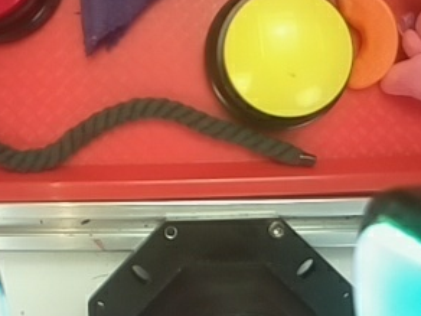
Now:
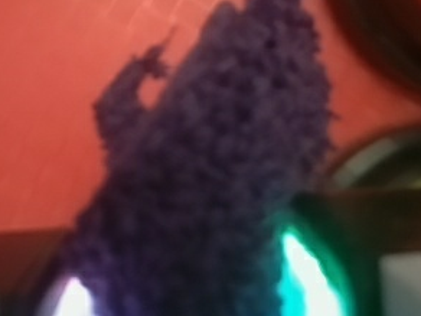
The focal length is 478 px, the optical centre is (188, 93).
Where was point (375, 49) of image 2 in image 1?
out of view
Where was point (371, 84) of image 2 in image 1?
out of view
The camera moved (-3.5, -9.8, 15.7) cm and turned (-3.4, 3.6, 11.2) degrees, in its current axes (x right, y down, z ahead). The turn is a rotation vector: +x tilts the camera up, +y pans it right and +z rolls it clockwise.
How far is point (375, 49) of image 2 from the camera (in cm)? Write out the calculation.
Match in image 1: out of view, so can't triangulate
Estimated depth ≈ 12.2 cm
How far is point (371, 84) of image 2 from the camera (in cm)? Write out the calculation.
Match in image 1: out of view, so can't triangulate
Estimated depth ≈ 12.8 cm
